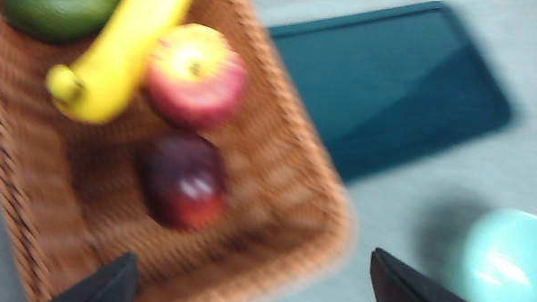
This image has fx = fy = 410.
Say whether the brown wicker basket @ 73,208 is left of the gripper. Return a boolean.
true
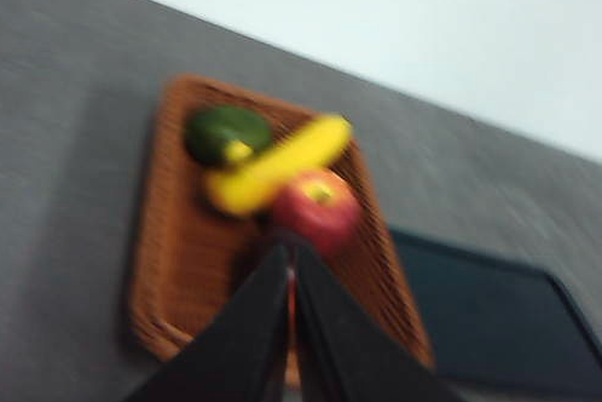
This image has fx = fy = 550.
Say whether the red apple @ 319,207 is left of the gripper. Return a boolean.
false
